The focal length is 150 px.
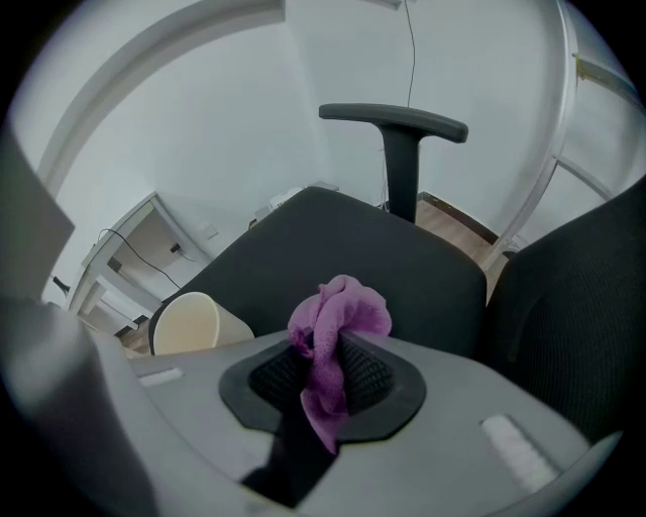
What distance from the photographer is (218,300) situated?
222 mm

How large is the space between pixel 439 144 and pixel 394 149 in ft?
2.996

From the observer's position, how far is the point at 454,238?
2.670ft

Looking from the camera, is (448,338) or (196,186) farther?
(196,186)

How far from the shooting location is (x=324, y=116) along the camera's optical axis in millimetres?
211

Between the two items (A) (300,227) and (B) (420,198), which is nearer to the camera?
(A) (300,227)

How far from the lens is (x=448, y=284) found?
16.9cm

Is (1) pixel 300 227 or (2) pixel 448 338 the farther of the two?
(1) pixel 300 227

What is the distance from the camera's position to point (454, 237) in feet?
2.682

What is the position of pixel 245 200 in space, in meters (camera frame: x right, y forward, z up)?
(-0.460, 0.781, 0.312)

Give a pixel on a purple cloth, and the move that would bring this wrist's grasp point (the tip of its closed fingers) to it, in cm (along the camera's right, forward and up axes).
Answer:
[332,332], offset (1.1, -0.7, -0.1)

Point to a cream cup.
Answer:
[192,324]

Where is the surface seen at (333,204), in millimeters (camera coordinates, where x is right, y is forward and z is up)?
(15, 311, 107)

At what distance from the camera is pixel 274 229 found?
0.987ft

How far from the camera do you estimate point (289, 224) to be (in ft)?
0.986

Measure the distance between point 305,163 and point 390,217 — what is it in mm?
723

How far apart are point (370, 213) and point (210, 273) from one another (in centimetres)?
33.9

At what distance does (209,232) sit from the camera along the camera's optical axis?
2.623ft

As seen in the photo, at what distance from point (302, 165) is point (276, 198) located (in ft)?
0.829
